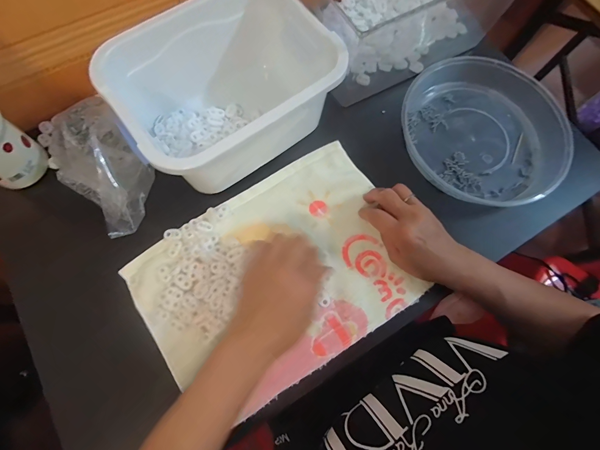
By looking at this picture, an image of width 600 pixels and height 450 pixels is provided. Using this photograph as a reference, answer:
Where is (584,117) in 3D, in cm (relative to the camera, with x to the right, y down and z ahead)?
(125.4, -47.1, 132.7)

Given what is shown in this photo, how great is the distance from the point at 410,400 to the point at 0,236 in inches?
20.27

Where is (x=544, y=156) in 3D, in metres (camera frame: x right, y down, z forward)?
(0.357, -0.100, 0.440)

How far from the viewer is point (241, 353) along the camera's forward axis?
29.1cm

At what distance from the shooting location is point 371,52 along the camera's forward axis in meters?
0.48

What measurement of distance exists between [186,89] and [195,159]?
20.7cm

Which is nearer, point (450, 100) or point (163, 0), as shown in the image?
point (163, 0)

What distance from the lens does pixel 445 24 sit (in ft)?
1.67

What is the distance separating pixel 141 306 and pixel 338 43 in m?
0.38

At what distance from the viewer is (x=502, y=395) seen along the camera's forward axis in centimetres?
44.5

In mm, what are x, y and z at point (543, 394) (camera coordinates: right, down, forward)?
(342, 237, 423)

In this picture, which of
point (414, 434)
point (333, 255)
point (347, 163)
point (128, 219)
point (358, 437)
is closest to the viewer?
point (414, 434)

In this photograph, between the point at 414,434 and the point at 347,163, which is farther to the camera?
the point at 347,163

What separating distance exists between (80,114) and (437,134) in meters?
0.50

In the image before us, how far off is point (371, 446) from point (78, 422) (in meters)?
0.33

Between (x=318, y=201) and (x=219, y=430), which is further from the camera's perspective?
(x=318, y=201)

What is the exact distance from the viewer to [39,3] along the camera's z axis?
1.104 feet

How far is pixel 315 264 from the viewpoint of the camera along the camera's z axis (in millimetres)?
331

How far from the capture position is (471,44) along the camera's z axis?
49.4 centimetres

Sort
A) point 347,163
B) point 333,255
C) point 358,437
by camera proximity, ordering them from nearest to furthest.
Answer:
point 358,437 → point 333,255 → point 347,163

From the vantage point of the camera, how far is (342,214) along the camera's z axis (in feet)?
1.34

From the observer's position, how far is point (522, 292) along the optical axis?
35.4 centimetres

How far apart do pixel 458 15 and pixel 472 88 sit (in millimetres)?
146
